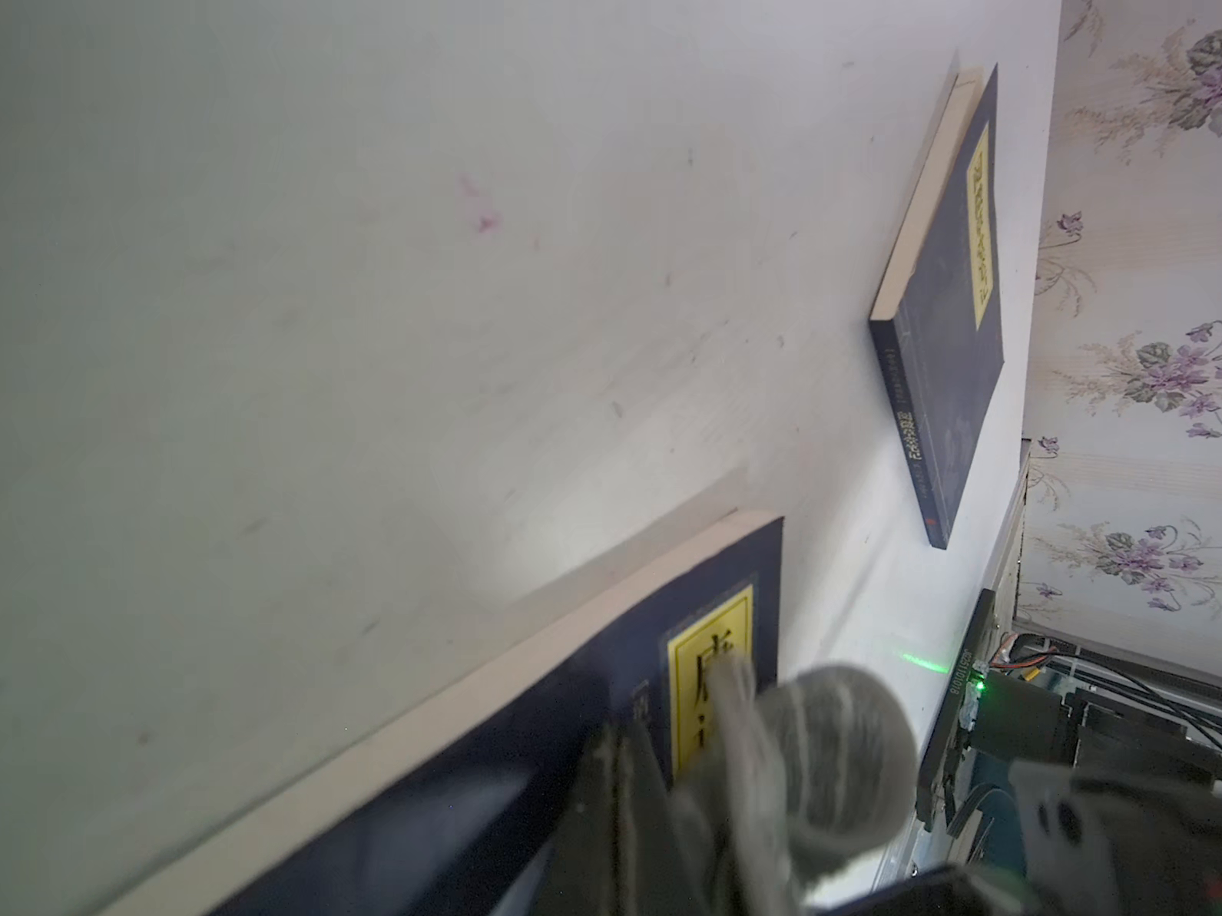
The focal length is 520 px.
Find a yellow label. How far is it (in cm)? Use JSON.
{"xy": [977, 177], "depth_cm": 22.4}
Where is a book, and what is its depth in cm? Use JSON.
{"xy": [936, 305], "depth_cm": 21.1}
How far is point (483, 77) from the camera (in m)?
0.072
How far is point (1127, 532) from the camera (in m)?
0.612
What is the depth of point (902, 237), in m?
0.190
